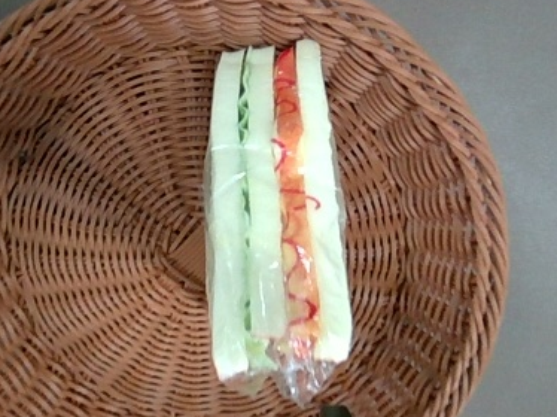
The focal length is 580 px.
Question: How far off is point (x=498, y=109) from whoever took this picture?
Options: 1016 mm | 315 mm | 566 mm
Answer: 315 mm

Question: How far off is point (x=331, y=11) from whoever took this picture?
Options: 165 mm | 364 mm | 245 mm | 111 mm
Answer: 245 mm

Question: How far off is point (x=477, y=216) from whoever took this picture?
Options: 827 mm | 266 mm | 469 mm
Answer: 266 mm

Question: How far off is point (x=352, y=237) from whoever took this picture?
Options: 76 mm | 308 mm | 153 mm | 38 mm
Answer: 308 mm

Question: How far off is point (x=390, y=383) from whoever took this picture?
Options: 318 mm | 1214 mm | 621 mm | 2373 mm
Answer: 318 mm

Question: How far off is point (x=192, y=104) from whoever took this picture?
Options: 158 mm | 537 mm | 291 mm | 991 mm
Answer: 291 mm

